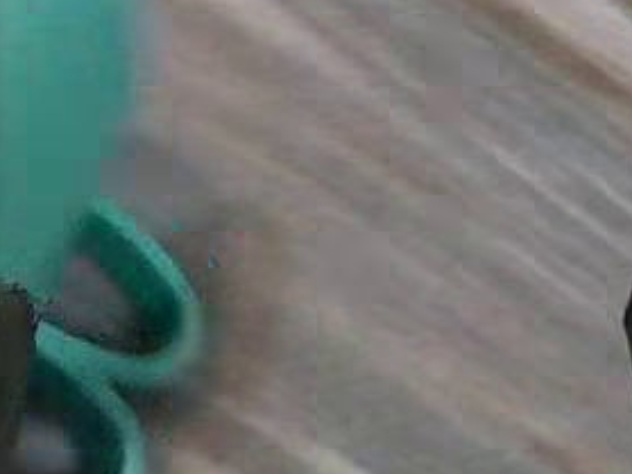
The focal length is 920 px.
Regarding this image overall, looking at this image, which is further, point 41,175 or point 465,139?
point 465,139

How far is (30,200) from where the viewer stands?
0.112 metres

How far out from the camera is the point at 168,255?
175mm

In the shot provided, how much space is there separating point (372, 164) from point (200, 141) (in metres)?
0.037

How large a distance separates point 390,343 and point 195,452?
44 mm

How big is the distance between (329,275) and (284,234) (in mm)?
12

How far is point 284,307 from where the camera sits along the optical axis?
177 mm

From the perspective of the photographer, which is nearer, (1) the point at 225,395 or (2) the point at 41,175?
(2) the point at 41,175

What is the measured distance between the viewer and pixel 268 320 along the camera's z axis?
17.5 cm

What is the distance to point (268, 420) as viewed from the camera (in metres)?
0.167

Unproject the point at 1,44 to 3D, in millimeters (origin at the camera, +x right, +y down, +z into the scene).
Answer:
(-39, -24, 114)

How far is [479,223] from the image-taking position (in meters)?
0.197

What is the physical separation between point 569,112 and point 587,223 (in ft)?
0.096

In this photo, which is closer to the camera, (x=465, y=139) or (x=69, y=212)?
(x=69, y=212)

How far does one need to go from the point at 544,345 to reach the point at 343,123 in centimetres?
6.3

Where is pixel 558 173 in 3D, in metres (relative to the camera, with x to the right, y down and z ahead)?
(0.055, -0.015, 0.209)

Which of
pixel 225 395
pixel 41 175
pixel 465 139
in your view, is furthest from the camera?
pixel 465 139

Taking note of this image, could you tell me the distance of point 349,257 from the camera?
185 mm

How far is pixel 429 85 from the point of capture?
0.209 m

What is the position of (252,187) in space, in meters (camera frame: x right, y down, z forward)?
(-0.013, -0.010, 0.186)

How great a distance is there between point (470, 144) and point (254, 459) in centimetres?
8.6

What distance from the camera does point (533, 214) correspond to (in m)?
0.202

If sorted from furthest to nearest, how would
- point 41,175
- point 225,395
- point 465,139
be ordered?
point 465,139
point 225,395
point 41,175
